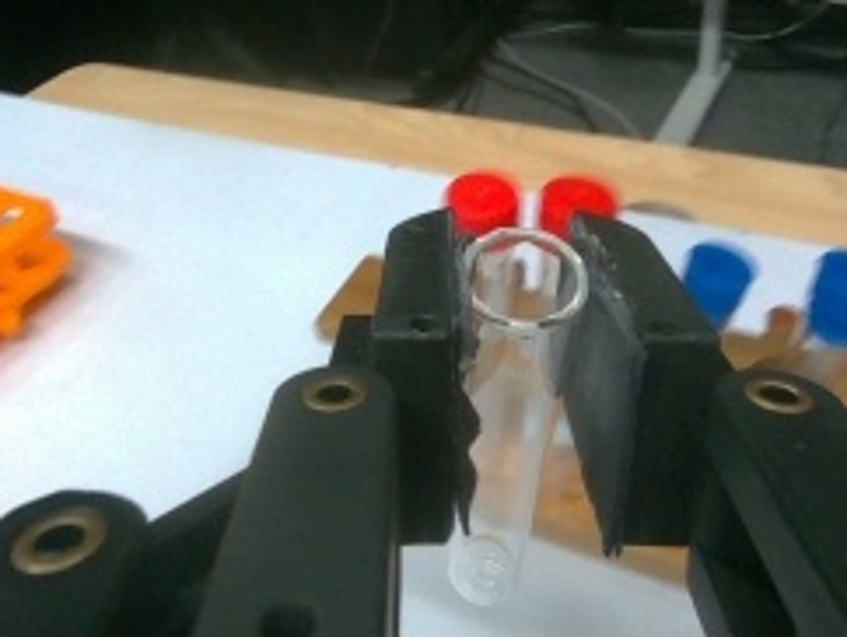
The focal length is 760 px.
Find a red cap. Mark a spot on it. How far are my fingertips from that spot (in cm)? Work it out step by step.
Where the fingertips would meet: at (495, 295), depth: about 11.2 cm
Red cap: at (481, 194), depth: about 20.0 cm
Forward = object depth - fingertip depth = 20.0 - 11.2 = 8.8 cm
Right of the fingertips: about 0.3 cm
Down from the fingertips: about -2.0 cm
Straight-line distance = sqrt(forward^2 + right^2 + down^2) = sqrt(8.8^2 + 0.3^2 + (-2.0)^2) = 9.0 cm
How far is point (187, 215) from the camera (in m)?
0.447
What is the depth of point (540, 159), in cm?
48.2
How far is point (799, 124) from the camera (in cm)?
153.5
